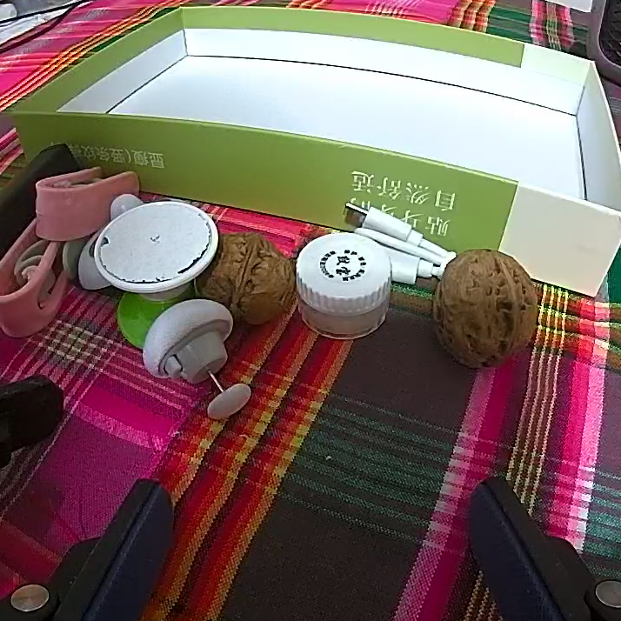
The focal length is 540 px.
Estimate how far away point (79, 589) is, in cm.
7.3
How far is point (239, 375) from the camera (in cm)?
14.8
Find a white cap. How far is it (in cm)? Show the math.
Position in the image: (341, 270)
Opposite edges: (297, 273), (390, 273)
Apparent size = 390 − 297 = 93 px
Actual size ≈ 2.6 cm
Distance from the camera = focal length × actual size / apparent size = 540 × 2.6 / 93 = 15.1 cm
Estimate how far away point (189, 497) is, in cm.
12.6
